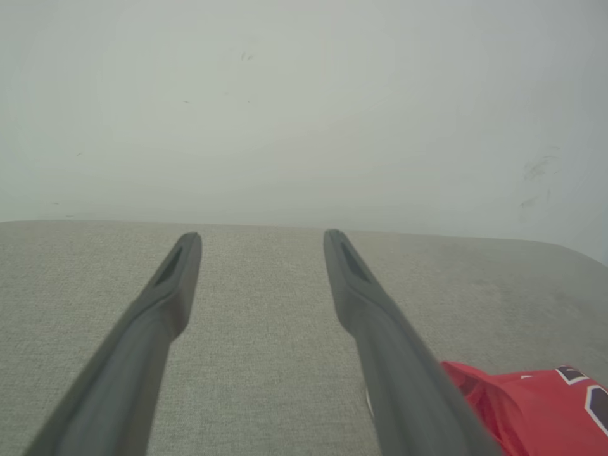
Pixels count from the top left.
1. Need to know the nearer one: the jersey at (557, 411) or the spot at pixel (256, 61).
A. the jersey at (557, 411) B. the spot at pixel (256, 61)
A
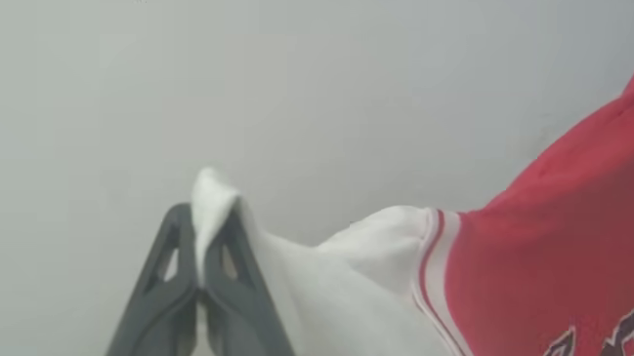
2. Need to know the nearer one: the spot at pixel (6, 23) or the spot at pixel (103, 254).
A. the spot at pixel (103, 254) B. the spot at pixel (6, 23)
B
